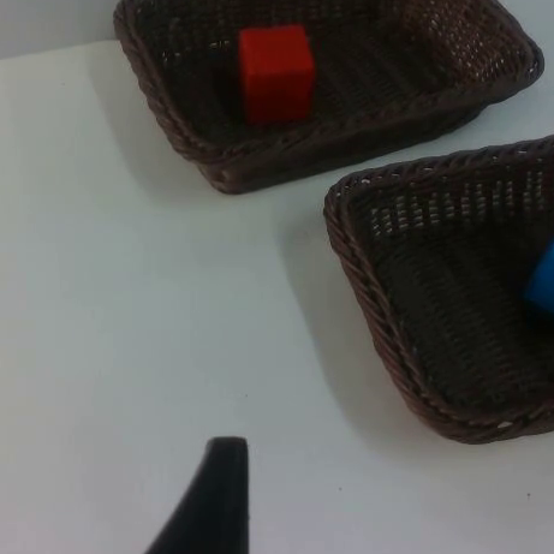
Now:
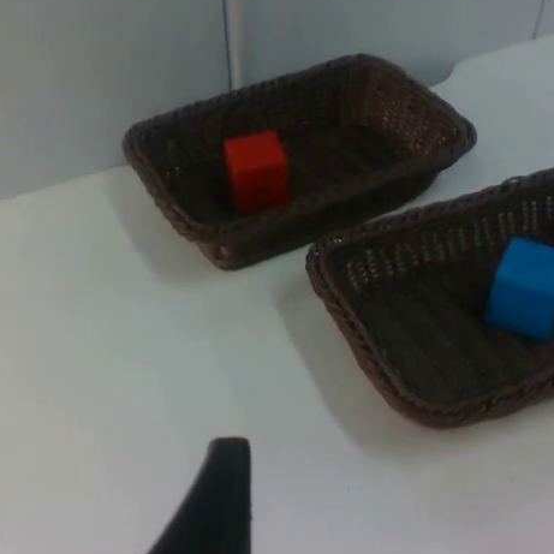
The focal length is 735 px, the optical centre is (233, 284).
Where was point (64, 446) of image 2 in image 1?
[13, 394]
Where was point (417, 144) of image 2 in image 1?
[469, 63]
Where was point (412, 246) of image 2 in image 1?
[451, 197]
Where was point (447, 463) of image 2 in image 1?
[458, 466]
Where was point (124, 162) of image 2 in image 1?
[114, 37]
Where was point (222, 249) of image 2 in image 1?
[225, 172]
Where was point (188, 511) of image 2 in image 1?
on the gripper
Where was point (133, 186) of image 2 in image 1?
[123, 69]
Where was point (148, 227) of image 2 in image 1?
[136, 125]
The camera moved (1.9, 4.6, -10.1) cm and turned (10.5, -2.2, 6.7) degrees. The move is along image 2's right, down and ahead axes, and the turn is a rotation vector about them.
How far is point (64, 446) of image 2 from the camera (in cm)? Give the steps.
Same point in image 1: (13, 394)
Lens distortion: small
Corrected for the turn = (13, 394) rotated by (-10.5, 2.2, -6.7) degrees = (56, 560)
Disparity in y = 560 − 446 = 114 px
Pixels from centre = 560 − 284 = 276 px
Depth = (focal length × move down − pixels from centre × move ahead) ÷ disparity = (735 × 4.6 − 276 × (-10.1)) ÷ 114 = (3381 − (-2787.6)) ÷ 114 = 6168.6 ÷ 114 = 54.1 cm
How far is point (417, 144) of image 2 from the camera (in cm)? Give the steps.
Same point in image 1: (469, 63)
Lens distortion: small
Corrected for the turn = (469, 63) rotated by (-10.5, 2.2, -6.7) degrees = (471, 175)
Disparity in x = 471 − 417 = 54 px
Pixels from centre = 471 − 233 = 238 px
Depth = (focal length × move right − pixels from centre × move ahead) ÷ disparity = (735 × 1.9 − 238 × (-10.1)) ÷ 54 = (1396.5 − (-2403.8)) ÷ 54 = 3800.3 ÷ 54 = 70.4 cm
